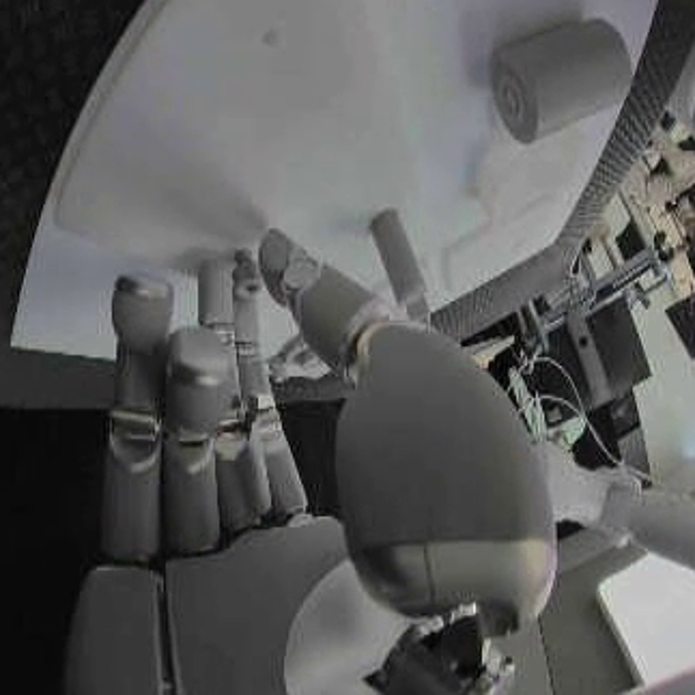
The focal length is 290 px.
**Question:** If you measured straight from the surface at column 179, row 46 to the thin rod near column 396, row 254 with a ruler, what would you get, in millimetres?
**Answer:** The distance is about 111mm.

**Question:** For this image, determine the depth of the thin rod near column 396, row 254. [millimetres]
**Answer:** Estimated at 136mm.

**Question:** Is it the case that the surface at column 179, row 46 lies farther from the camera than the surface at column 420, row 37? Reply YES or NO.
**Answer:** NO.

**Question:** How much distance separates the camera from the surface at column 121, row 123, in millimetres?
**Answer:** It's about 55mm away.

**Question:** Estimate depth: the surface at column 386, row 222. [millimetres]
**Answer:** It's roughly 143mm from the lens.

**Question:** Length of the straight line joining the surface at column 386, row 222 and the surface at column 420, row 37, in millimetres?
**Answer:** Somewhere around 76mm.

